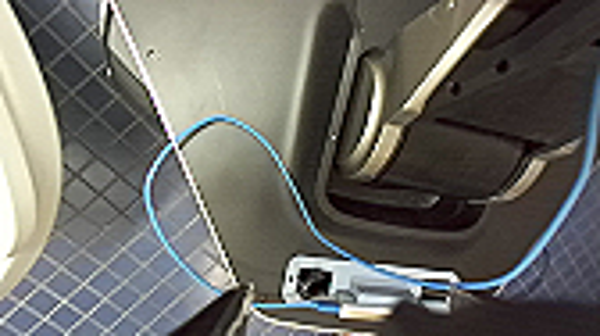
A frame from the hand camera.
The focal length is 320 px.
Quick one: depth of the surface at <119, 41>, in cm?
30.5
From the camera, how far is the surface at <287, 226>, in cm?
35.1
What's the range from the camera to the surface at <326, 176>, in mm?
321
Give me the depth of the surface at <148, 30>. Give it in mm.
298
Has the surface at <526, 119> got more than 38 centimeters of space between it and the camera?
No
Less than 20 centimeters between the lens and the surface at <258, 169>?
No
